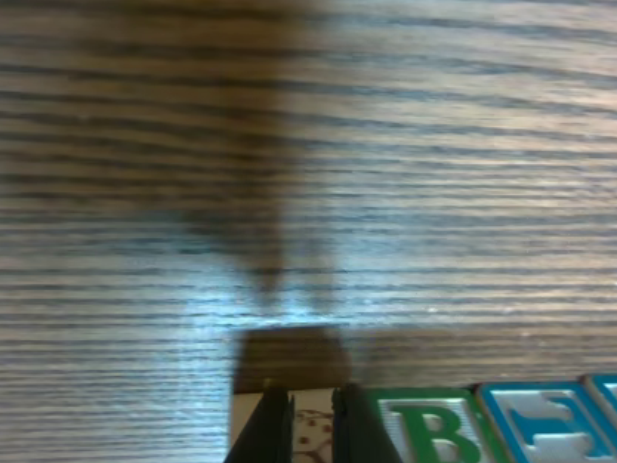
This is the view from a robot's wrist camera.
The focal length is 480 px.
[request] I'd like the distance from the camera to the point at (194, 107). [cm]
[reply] 8.6
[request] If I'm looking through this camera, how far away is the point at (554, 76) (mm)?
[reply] 89
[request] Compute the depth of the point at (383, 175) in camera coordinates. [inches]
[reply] 3.7
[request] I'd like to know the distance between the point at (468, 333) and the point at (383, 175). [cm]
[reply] 4.8
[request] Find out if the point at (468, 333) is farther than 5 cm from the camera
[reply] yes
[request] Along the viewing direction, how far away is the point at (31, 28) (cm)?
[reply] 7.8
